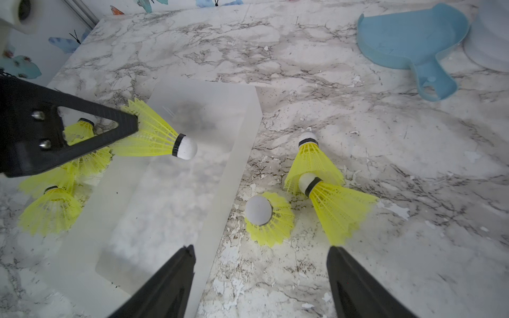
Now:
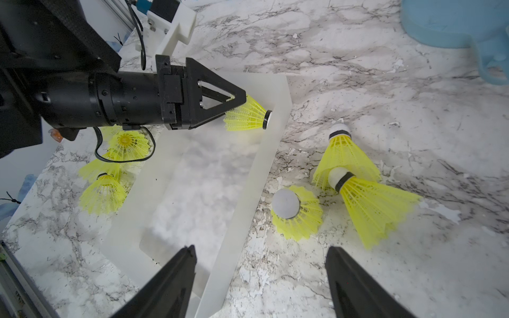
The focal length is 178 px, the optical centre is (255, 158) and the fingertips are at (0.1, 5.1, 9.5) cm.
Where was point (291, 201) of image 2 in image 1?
[264, 207]
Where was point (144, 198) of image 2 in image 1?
[104, 212]
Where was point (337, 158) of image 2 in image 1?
[306, 164]
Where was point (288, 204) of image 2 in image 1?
[261, 211]
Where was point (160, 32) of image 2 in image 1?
[125, 34]
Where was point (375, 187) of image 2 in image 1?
[339, 190]
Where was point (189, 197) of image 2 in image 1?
[157, 208]
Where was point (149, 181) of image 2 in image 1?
[110, 193]
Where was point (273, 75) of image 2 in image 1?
[244, 85]
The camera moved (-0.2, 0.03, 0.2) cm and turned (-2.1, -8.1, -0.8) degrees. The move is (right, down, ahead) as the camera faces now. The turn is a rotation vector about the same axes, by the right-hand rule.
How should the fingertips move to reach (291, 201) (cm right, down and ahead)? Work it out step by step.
In image 1: (264, 207)
Lens distortion: small
With the camera's turn undone = (264, 207) rotated by (2.1, 8.1, 0.8) degrees = (289, 201)
Shift in x = 289 - 291 = -2 px, too small to triangulate
Estimated depth ≈ 16.5 cm
Right of the camera ≈ 3.3 cm
Down from the camera ≈ 3.7 cm
From the fingertips = (right, down, depth) - fingertips = (3.3, 3.7, 16.5) - (0.1, 5.1, 9.5) = (3.2, -1.4, 7.0) cm
Between the fingers? no
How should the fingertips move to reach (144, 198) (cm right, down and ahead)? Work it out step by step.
In image 1: (104, 212)
Lens distortion: small
With the camera's turn undone = (104, 212) rotated by (2.1, 8.1, 0.8) degrees = (143, 198)
Shift in x = 143 - 144 = -1 px, too small to triangulate
Estimated depth ≈ 27.5 cm
Right of the camera ≈ -17.2 cm
Down from the camera ≈ 5.8 cm
From the fingertips = (right, down, depth) - fingertips = (-17.2, 5.8, 27.5) - (0.1, 5.1, 9.5) = (-17.3, 0.7, 18.0) cm
Between the fingers? no
